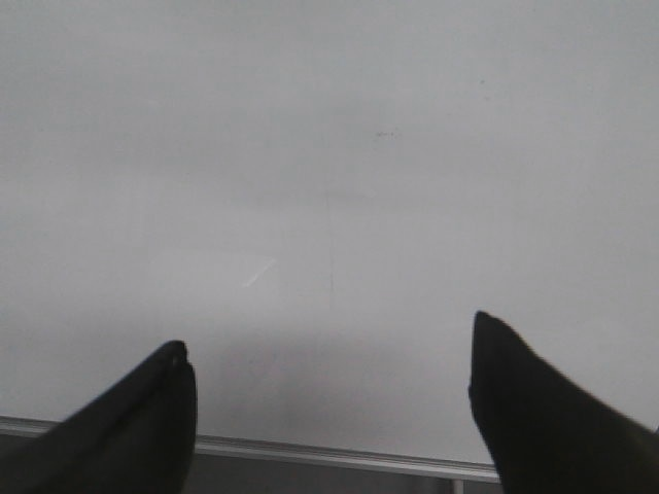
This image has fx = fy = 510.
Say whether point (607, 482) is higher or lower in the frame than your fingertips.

lower

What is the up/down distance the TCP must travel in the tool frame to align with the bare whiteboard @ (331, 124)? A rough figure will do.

32 mm up

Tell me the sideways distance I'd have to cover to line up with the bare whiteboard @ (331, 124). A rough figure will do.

2 mm left

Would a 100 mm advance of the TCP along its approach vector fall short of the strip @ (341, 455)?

yes

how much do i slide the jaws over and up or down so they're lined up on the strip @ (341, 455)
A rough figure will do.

7 mm right / 222 mm down

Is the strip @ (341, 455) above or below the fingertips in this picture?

below

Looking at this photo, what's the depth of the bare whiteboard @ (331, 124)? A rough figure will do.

267 mm

